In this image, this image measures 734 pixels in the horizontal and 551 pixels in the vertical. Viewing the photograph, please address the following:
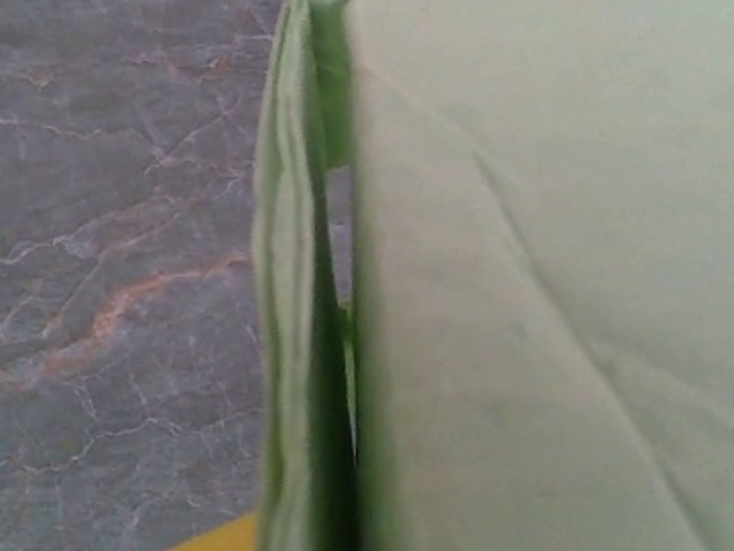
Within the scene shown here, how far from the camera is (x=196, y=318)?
0.271m

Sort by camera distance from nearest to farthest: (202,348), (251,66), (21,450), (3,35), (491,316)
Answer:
(491,316), (21,450), (202,348), (3,35), (251,66)

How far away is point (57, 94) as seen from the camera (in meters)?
0.289

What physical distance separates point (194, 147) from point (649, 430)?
0.258 m

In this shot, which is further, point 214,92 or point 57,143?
point 214,92

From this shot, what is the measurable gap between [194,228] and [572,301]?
0.753ft

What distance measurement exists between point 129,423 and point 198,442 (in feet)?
0.072

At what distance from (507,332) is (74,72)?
27.0cm

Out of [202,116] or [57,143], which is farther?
[202,116]

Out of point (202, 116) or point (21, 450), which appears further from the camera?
point (202, 116)

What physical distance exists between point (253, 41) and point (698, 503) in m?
0.304

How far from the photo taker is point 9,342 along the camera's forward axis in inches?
9.67

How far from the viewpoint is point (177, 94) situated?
12.11 inches

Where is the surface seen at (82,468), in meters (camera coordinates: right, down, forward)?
(-0.084, 0.056, 0.238)

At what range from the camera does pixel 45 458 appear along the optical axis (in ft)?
0.774

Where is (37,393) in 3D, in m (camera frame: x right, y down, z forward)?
(-0.099, 0.035, 0.242)

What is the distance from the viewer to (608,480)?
63 millimetres

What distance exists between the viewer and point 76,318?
256 mm

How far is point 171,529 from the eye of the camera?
240mm

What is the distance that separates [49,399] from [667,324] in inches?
8.44

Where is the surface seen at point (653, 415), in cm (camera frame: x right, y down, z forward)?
(2.3, 1.1, 6.6)

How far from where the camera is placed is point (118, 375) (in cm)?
25.3

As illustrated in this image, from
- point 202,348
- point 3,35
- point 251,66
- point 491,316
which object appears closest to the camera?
point 491,316
